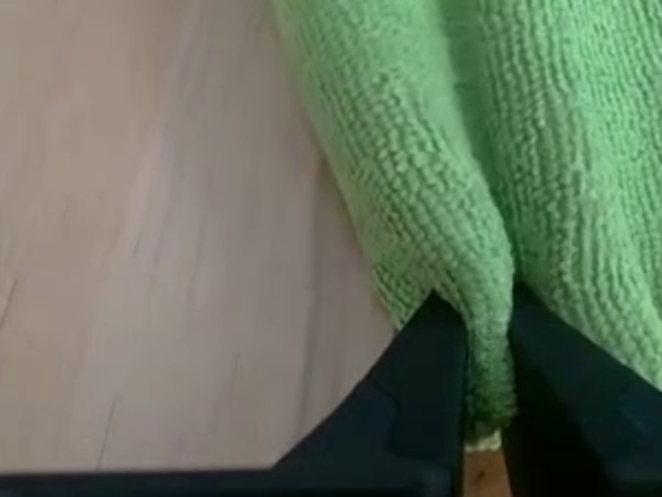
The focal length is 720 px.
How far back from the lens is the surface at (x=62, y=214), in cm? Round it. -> 13 cm
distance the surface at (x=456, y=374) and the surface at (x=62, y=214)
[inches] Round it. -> 3 in
